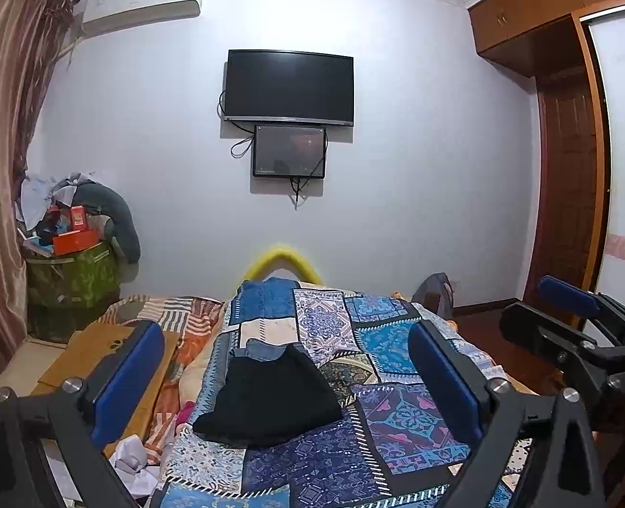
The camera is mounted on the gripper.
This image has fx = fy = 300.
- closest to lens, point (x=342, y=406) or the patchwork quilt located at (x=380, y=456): The patchwork quilt located at (x=380, y=456)
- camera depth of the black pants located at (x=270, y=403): 0.47 meters
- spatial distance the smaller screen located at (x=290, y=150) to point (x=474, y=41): 1.73 meters
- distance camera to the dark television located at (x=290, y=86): 1.41 meters
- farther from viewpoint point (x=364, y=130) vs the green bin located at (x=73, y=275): Point (x=364, y=130)
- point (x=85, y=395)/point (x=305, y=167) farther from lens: Point (x=305, y=167)
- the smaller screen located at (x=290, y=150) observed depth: 1.50 meters
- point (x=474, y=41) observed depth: 1.56 meters
